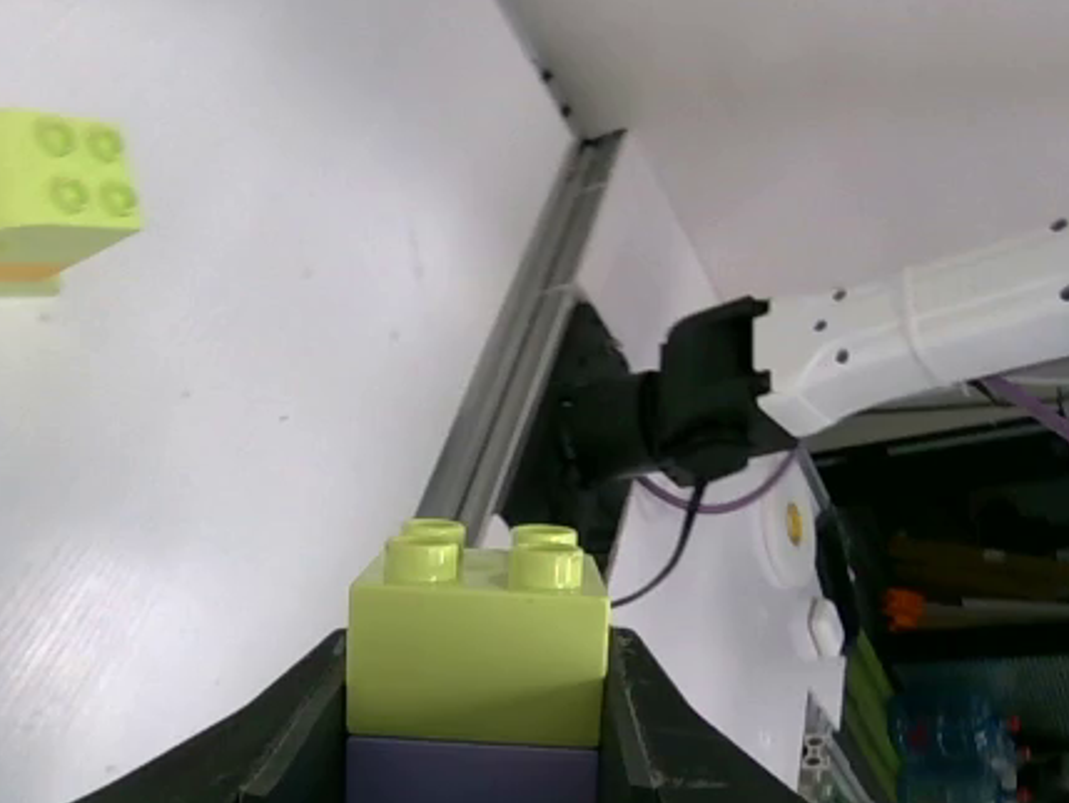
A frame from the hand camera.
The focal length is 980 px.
[request] I'm about to grab the lime green brick @ (474, 642). How wide is it (m)? Return JSON.
[reply] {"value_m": 0.031}
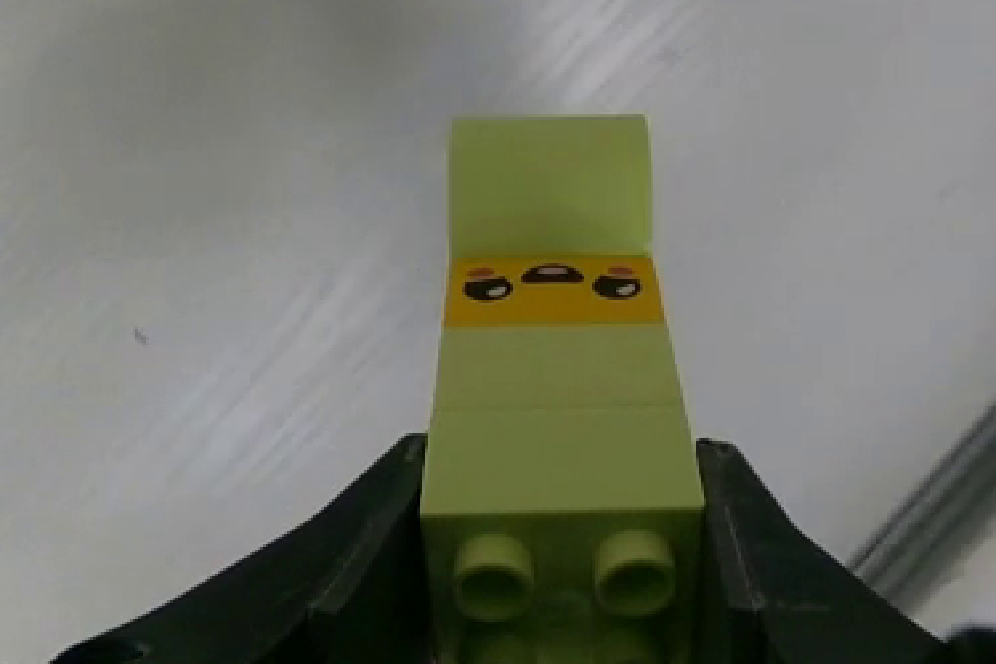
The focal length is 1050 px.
[request] I'm about to grab the lime green lego @ (540, 184). How wide is it (m)? Return JSON.
[reply] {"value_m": 0.022}
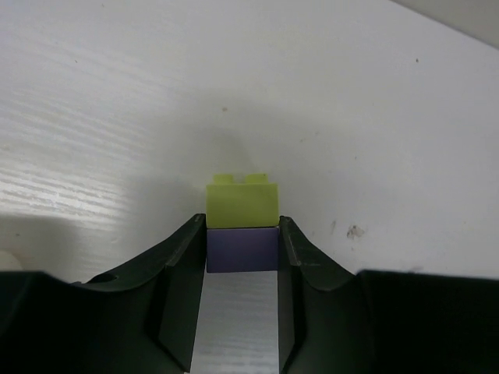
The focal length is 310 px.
[request] I'm about to grab the lime brick @ (248, 204). How wide is it (m)? Return JSON.
[reply] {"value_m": 0.019}
